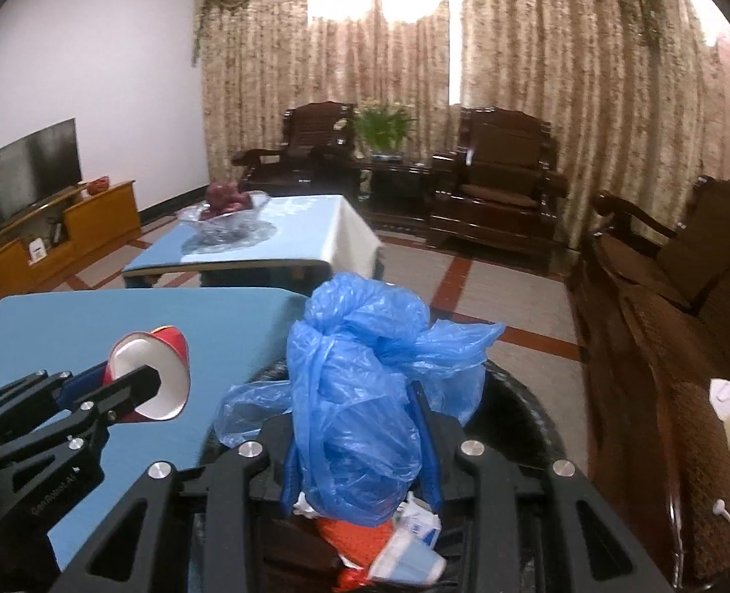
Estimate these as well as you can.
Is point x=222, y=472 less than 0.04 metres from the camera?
no
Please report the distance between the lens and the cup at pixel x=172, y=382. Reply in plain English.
The distance from the camera to the cup at pixel x=172, y=382 is 0.14 metres.
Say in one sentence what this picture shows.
A black robot gripper holds a crumpled blue plastic bag over a black bin with rubbish in it, in a living room.
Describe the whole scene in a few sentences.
In a living room with patterned curtains and dark wooden chairs, a gripper holds a crumpled blue plastic bag above a black bin containing rubbish. Another gripper on the left holds a red paper cup over a blue-covered surface. Further back are a table with a bowl of dark red items, a green plant, and a TV on a wooden cabinet.
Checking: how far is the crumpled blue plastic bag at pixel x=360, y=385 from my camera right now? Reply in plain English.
From where the picture was taken, the crumpled blue plastic bag at pixel x=360, y=385 is about 0.09 metres away.
